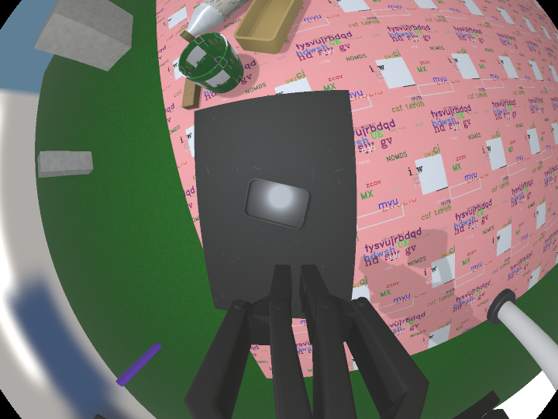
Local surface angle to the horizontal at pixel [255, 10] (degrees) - 89 degrees
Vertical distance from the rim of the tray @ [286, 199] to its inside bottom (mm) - 8 millimeters
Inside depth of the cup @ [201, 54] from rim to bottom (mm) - 75 millimeters
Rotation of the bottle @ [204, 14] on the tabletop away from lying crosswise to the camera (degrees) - 46 degrees
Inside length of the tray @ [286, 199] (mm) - 87 millimeters
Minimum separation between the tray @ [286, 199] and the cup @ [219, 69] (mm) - 153 millimeters
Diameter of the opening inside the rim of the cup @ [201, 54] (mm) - 77 millimeters
